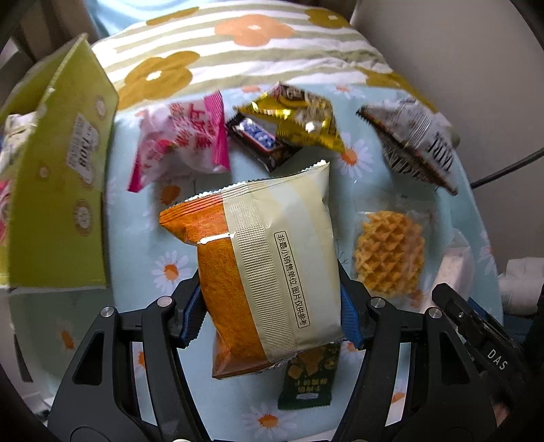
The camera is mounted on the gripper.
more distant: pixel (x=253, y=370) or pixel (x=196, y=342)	pixel (x=196, y=342)
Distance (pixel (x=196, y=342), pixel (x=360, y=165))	24.3 cm
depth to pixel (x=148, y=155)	15.3 cm
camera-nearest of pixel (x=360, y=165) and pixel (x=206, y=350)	pixel (x=206, y=350)
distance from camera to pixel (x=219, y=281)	8.4 cm
